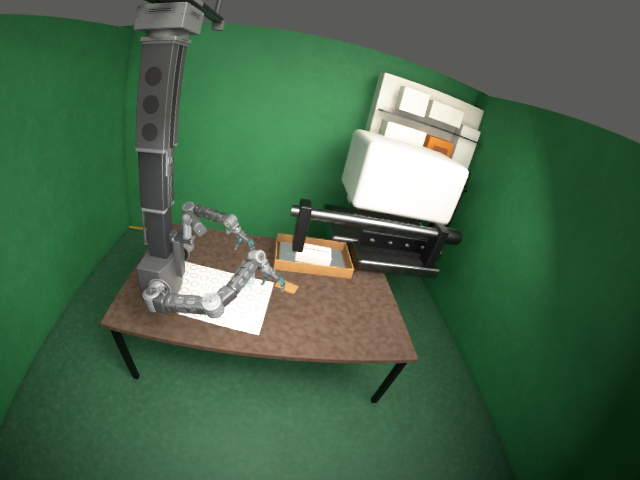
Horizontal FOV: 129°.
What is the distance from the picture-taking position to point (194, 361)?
6.814ft

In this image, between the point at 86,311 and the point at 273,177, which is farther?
the point at 273,177

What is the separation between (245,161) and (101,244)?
2.05 metres

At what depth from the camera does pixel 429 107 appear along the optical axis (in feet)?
8.69

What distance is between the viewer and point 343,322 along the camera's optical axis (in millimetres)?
1903

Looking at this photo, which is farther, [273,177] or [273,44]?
[273,177]

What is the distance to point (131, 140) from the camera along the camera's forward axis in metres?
2.83

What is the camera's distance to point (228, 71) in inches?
102.10

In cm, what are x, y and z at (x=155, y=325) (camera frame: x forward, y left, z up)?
(148.8, 100.9, -52.5)

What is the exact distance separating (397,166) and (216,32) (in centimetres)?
238.4

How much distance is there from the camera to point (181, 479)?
4.021ft

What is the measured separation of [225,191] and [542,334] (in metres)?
3.66

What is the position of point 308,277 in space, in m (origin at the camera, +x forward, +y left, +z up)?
(2.254, 0.092, -0.299)

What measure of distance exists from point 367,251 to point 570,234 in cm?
179.1

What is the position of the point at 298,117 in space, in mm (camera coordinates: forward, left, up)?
(2952, 239, 1361)

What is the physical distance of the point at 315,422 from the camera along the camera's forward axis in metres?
1.87

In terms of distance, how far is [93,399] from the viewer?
1.44 metres

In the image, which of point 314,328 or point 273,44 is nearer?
point 314,328

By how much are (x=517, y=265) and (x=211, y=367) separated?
9.343ft

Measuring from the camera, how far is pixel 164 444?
1399 millimetres

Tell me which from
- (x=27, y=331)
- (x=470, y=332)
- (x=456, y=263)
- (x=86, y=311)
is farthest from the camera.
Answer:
(x=456, y=263)

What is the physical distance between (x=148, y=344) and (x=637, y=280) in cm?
376.6

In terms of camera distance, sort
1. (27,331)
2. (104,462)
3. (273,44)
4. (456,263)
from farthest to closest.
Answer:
(456,263)
(273,44)
(27,331)
(104,462)
